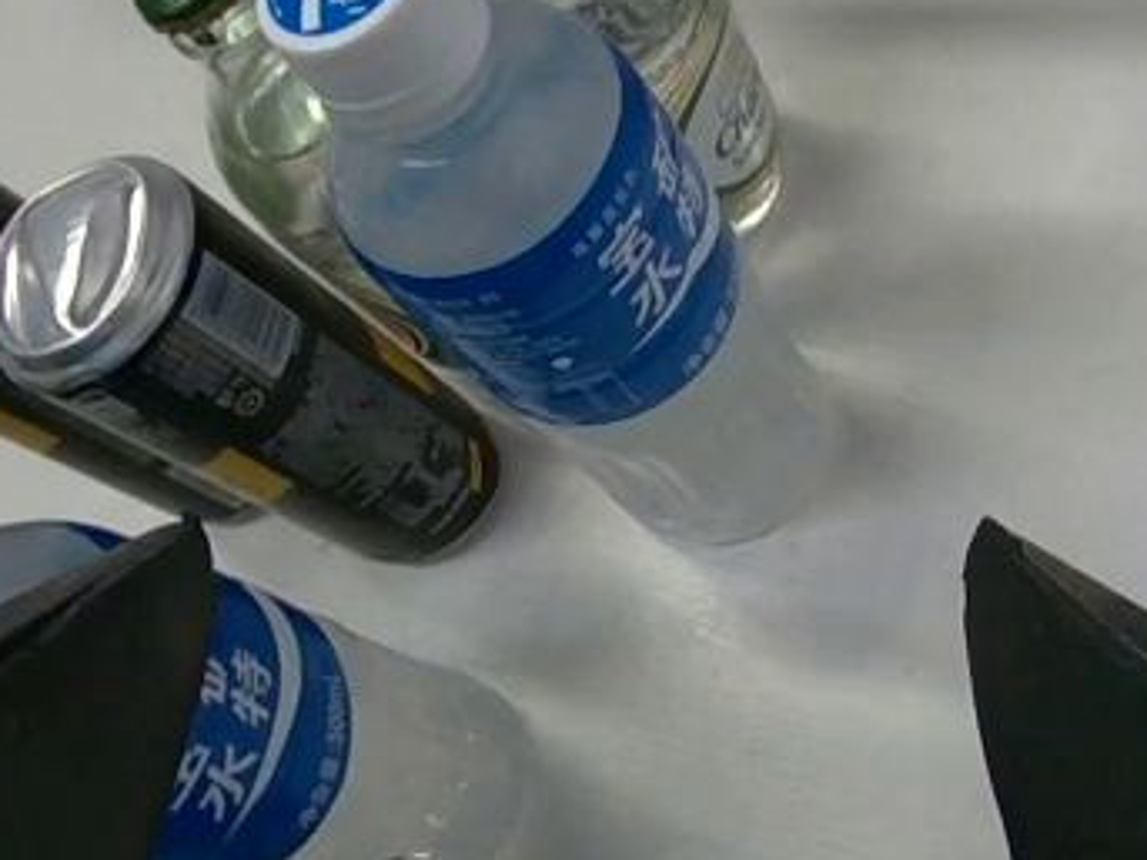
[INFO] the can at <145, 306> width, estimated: 52 mm
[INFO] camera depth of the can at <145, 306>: 267 mm
